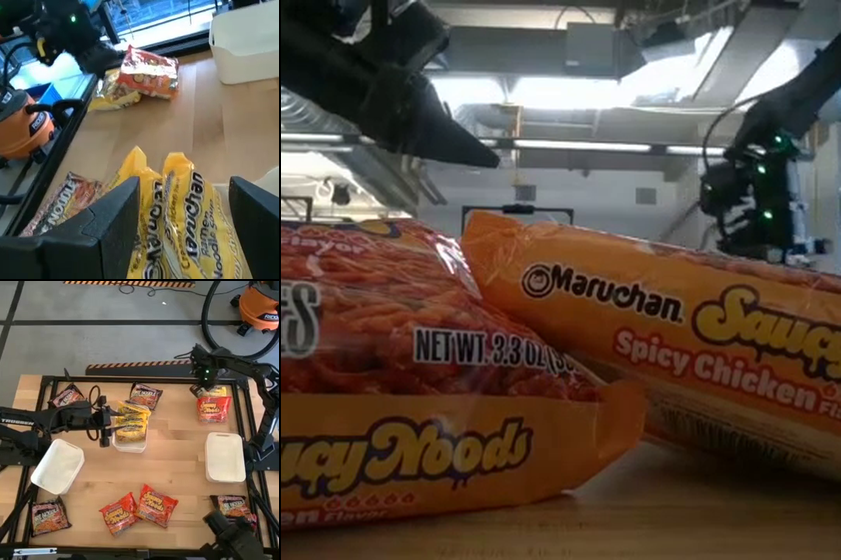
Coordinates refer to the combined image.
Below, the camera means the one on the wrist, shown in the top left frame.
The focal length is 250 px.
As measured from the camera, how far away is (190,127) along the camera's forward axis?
407 millimetres

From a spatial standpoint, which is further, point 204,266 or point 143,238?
point 143,238

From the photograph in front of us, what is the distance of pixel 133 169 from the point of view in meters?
0.234

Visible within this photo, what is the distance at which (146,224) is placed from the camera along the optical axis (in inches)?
7.81

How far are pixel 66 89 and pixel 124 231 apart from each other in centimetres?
276.3

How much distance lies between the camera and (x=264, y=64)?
39.7 cm

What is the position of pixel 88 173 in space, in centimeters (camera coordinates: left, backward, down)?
(8.2, -41.7, 5.5)

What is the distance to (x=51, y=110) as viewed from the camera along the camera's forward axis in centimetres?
55.8

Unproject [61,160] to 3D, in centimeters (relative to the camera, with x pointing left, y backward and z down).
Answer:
(14.0, -46.5, 3.7)

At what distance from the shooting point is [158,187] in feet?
0.696

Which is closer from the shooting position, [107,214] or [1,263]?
[1,263]

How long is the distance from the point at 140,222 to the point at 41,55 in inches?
12.56

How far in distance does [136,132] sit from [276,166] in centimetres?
23.4

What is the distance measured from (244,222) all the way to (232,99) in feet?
1.203

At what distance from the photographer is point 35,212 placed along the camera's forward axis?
1.285ft

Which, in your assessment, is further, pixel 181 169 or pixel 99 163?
pixel 99 163

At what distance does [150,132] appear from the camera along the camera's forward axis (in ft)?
1.424
